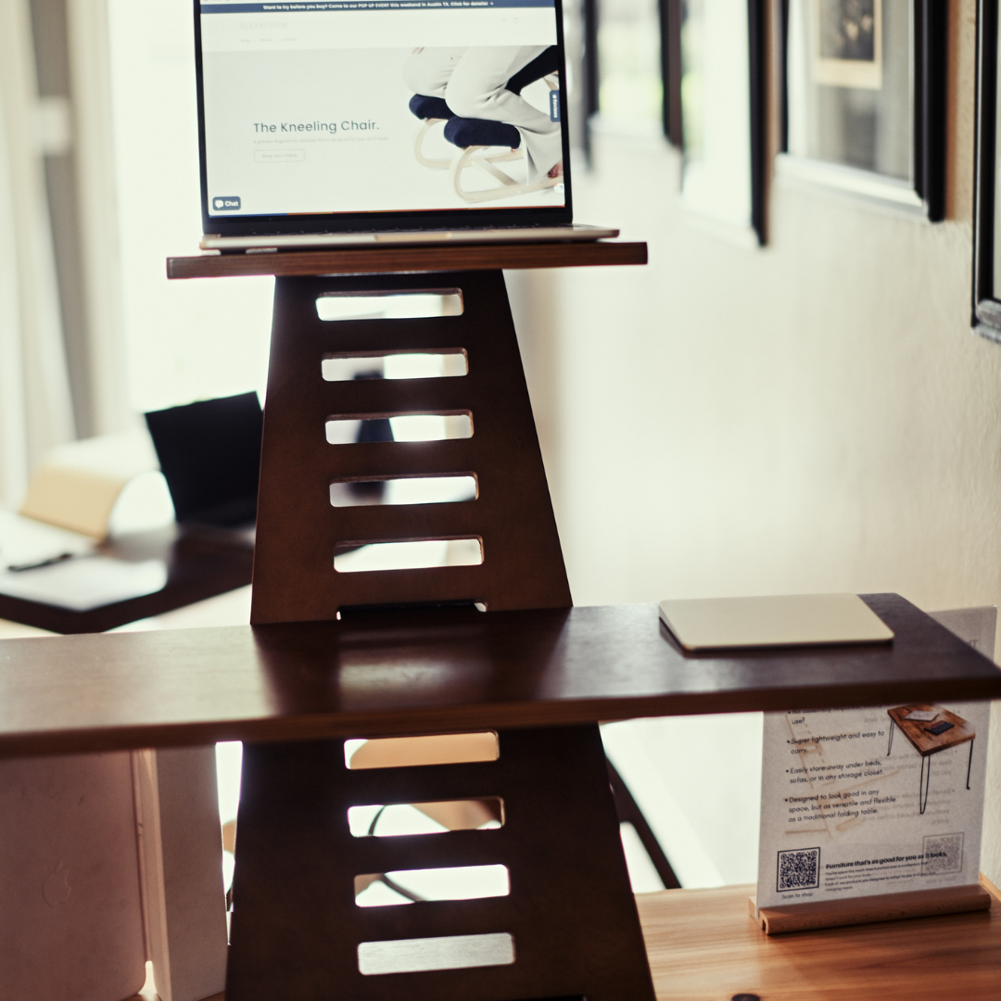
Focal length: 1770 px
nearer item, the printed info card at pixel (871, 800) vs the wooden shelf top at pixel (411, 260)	the wooden shelf top
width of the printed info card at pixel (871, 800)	0.2 meters
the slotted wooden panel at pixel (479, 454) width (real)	0.3 meters
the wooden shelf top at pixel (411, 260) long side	0.4 meters
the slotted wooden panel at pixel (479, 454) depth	1.5 meters
